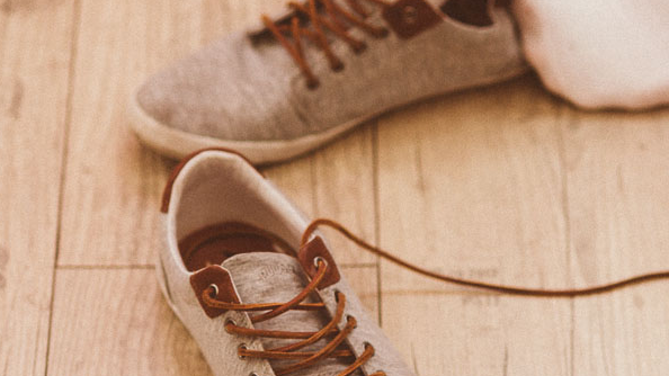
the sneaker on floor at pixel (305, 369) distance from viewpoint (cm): 83.9
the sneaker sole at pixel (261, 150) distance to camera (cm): 93.2
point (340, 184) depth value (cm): 94.7
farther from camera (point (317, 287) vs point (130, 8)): point (130, 8)
